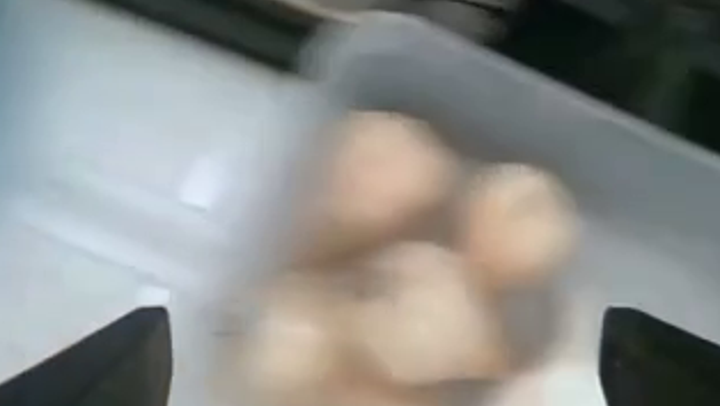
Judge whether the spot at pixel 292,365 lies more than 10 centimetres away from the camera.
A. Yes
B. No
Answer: A. Yes
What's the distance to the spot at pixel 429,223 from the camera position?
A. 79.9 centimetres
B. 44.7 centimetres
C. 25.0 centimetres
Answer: C. 25.0 centimetres
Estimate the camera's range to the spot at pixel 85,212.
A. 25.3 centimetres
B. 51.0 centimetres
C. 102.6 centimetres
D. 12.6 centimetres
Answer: A. 25.3 centimetres
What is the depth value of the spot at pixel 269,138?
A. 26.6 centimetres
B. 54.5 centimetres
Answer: A. 26.6 centimetres
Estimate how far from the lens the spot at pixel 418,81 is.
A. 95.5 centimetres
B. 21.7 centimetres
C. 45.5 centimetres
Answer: B. 21.7 centimetres
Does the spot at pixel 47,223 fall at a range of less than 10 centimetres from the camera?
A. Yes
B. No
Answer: B. No
